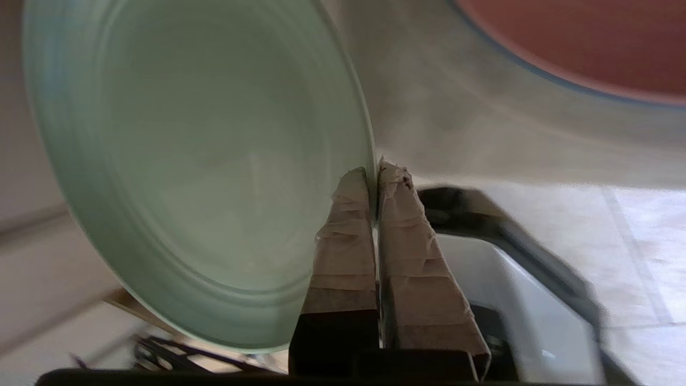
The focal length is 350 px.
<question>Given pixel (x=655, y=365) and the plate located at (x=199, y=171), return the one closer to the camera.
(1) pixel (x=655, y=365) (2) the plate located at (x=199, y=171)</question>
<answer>2</answer>
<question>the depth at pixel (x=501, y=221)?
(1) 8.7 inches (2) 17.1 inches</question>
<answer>2</answer>
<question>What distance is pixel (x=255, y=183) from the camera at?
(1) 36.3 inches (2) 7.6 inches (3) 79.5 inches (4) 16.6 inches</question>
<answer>2</answer>
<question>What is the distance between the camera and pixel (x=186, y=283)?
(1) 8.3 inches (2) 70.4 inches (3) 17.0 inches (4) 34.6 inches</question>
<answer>1</answer>
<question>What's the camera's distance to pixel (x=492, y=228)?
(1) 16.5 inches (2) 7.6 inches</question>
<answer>1</answer>
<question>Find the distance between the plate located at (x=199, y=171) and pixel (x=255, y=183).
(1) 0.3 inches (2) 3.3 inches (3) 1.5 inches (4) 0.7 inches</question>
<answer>3</answer>
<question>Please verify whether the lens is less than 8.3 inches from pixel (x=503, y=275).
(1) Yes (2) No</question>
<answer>2</answer>
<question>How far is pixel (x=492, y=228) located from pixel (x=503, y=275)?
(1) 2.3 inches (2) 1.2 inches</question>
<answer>1</answer>
